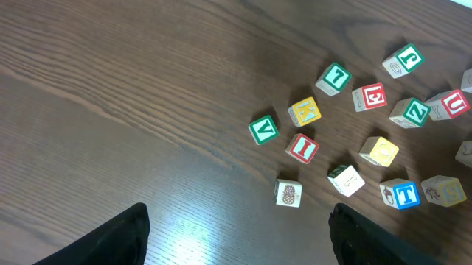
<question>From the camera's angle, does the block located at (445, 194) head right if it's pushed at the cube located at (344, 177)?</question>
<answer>no</answer>
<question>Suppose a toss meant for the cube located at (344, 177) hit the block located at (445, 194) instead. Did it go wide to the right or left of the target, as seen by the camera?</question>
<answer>right</answer>
